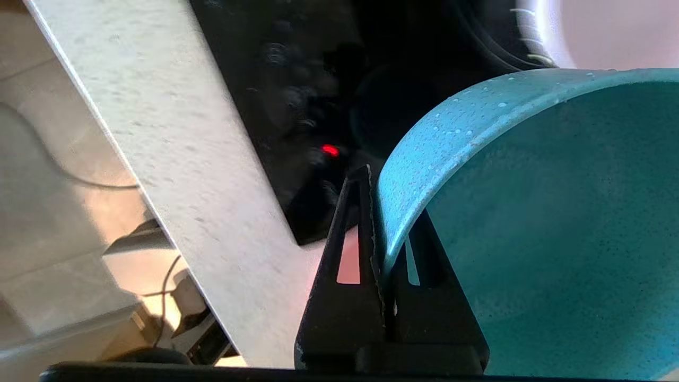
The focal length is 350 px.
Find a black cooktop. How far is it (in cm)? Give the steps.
Position in the image: (340, 68)
Edges: (244, 124), (469, 24)
Apparent size = sqrt((469 - 244)**2 + (124 - 24)**2) = 246 px
Physical size ~ 18.4 cm
Depth = focal length * physical size / apparent size = 350 * 18.4 / 246 = 26.2 cm
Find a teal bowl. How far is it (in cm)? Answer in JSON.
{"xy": [536, 162], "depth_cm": 15.9}
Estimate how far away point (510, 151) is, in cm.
15.6
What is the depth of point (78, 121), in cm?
104.7
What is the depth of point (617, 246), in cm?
16.2
